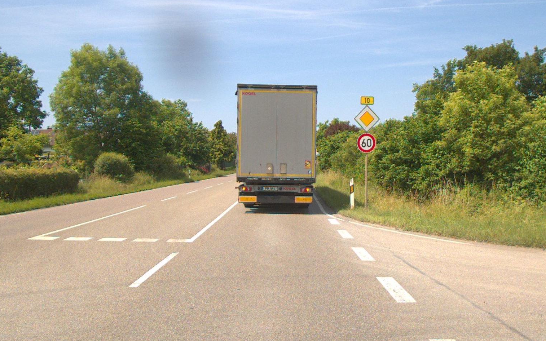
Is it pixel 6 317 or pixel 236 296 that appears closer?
pixel 6 317

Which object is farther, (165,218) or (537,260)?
(165,218)

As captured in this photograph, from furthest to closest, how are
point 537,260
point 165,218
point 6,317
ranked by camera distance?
point 165,218, point 537,260, point 6,317

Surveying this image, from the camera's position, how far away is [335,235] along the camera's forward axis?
12.9m

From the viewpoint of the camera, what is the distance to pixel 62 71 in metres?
49.6

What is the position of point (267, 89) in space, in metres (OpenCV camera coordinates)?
(-0.17, -2.39, 18.13)

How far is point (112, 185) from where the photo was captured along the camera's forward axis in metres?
37.1

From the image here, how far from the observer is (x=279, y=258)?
31.7ft

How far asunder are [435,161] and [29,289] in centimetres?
1835

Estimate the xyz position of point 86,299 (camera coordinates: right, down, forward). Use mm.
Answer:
(-2097, 1383, 6606)

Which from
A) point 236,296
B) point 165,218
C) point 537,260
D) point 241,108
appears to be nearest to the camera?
point 236,296

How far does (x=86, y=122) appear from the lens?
154 feet

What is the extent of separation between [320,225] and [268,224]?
1.34 meters

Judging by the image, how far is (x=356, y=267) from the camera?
29.3ft

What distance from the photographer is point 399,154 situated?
25.1 metres

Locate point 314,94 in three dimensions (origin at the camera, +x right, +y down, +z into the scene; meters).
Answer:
(1.30, -2.26, 18.14)

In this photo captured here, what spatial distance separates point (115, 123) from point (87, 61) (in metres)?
5.18

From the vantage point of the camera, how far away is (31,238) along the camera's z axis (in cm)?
1213

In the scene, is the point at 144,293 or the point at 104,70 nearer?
the point at 144,293

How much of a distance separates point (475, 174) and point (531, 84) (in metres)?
43.6

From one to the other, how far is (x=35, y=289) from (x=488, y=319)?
5397 mm

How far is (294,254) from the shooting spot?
401 inches

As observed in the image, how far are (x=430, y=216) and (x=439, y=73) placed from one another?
4627 centimetres
